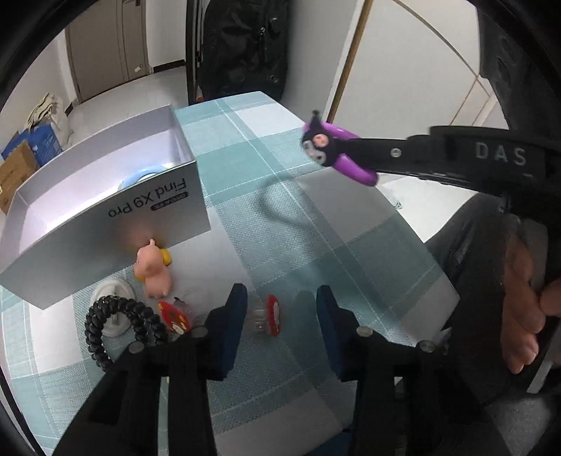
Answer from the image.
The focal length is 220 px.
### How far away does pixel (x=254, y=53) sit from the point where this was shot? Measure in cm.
The depth is 31.4 cm.

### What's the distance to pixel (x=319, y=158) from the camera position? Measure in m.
Approximately 0.099 m.

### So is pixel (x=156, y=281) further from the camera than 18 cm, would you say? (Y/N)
N

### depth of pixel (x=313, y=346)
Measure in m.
0.118 m.

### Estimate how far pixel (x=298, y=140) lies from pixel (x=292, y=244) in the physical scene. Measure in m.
roughly 0.133 m

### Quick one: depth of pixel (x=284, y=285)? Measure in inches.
5.4 in or so.

